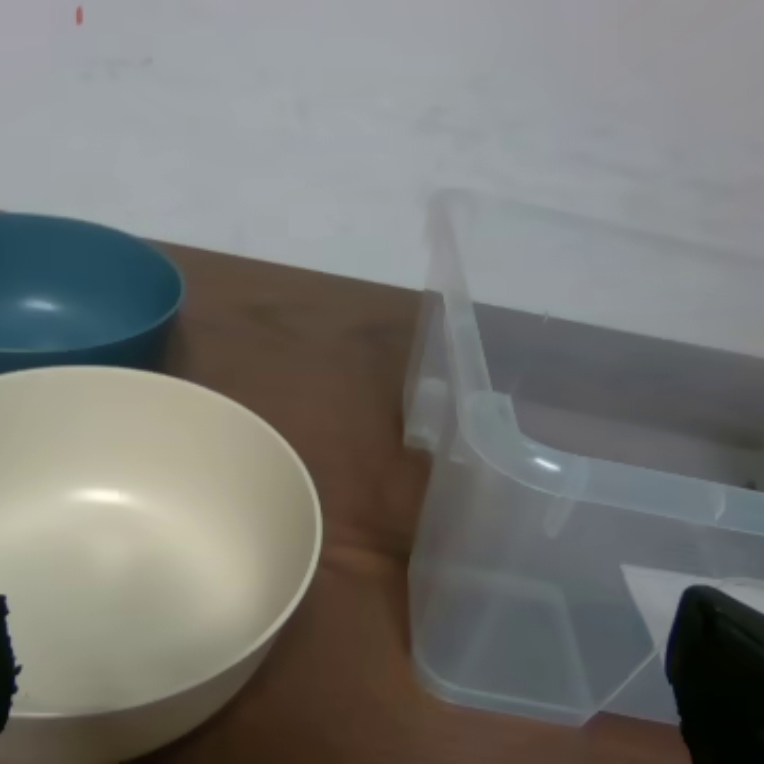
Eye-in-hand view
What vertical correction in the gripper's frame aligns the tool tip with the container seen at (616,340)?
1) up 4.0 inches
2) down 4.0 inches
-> 2)
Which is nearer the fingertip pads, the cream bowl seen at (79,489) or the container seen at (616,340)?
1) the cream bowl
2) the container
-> 1)
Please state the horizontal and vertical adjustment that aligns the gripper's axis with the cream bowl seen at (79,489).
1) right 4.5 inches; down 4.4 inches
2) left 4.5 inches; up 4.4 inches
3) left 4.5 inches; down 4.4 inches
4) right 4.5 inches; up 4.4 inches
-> 3)
